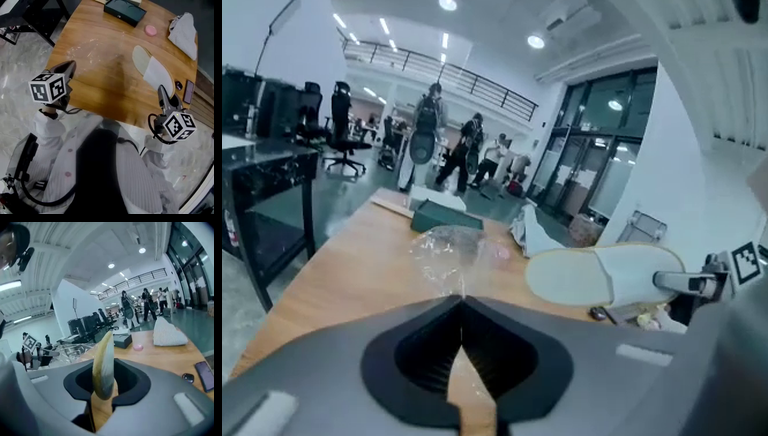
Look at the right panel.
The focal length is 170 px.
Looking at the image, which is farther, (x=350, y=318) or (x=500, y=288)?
(x=500, y=288)

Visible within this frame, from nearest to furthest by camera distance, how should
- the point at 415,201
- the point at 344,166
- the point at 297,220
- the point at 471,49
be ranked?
the point at 415,201 → the point at 297,220 → the point at 344,166 → the point at 471,49

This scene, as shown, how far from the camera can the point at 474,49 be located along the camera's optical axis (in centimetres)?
438.5

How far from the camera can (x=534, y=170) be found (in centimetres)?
591.4

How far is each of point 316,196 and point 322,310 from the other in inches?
71.59

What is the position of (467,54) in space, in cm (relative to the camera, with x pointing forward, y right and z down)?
(446.4, -65.0, -547.3)

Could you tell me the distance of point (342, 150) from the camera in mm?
1597

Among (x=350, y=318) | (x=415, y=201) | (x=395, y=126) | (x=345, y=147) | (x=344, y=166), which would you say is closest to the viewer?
(x=350, y=318)

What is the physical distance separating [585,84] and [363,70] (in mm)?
7031

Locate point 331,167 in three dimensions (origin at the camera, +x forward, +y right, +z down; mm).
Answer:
(1742, -2299, -723)

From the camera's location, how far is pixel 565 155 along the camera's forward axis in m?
4.99

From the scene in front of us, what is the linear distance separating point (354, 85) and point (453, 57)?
350.5cm

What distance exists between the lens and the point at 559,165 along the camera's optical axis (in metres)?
5.11

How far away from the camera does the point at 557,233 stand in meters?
3.68

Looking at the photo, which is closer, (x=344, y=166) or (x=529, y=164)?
(x=344, y=166)

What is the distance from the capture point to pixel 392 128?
139.47 inches

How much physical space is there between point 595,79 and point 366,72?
23.283ft

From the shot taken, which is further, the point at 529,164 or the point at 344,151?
the point at 529,164

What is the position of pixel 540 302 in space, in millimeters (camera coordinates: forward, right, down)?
(492, 138, 247)

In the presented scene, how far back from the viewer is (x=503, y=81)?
5.20 m

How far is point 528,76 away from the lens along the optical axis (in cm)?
534.6

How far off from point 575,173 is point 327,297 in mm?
5156

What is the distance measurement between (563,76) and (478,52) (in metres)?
2.92
